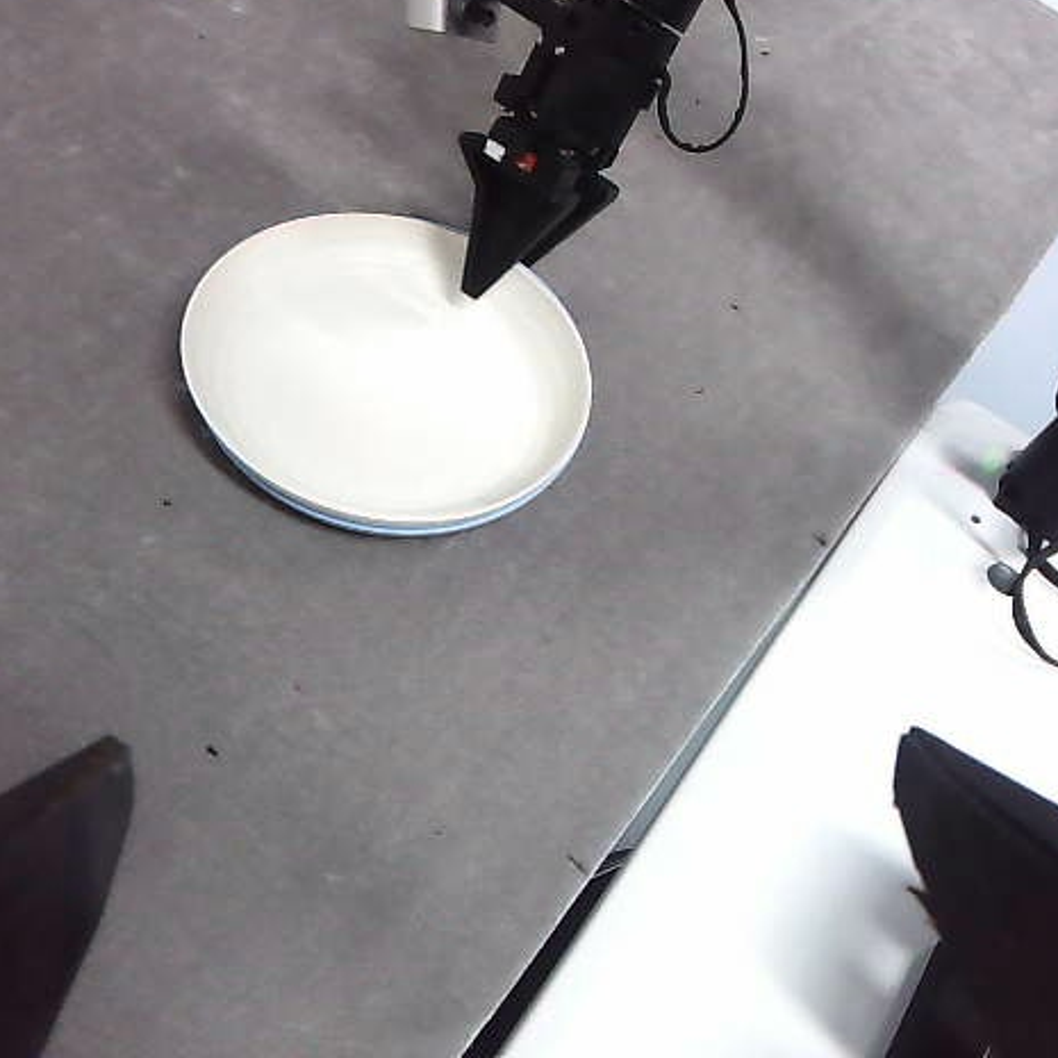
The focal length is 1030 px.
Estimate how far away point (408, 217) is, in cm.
60.5
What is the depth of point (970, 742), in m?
0.495
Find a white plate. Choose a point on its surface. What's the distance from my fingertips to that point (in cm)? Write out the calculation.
Where the fingertips would meet: at (525, 761), depth ~ 12.3 cm
White plate: at (397, 403), depth ~ 52.4 cm
Forward = object depth - fingertip depth = 52.4 - 12.3 = 40.1 cm
Right of the fingertips ~ -6.2 cm
Down from the fingertips ~ -8.5 cm
Distance = sqrt(forward**2 + right**2 + down**2) = sqrt(40.1**2 + (-6.2)**2 + (-8.5)**2) = 41.5 cm
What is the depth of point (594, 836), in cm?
43.8
